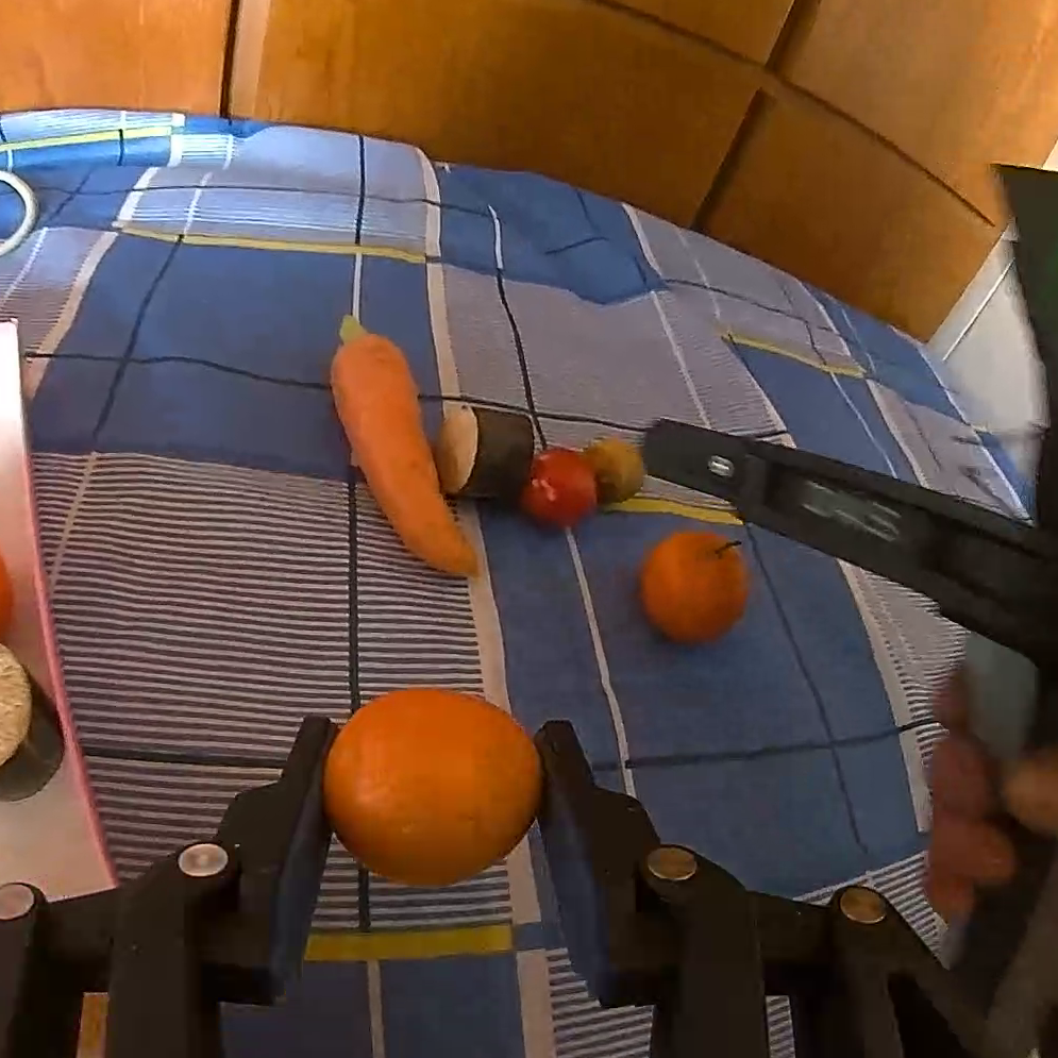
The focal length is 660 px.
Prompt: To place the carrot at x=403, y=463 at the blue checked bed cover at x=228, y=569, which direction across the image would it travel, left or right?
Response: left

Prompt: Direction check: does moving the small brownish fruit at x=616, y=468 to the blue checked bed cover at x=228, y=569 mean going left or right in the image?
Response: left

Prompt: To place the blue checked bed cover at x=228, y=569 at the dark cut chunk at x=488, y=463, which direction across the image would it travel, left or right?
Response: right

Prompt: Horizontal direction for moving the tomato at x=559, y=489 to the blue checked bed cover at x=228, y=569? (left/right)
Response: left

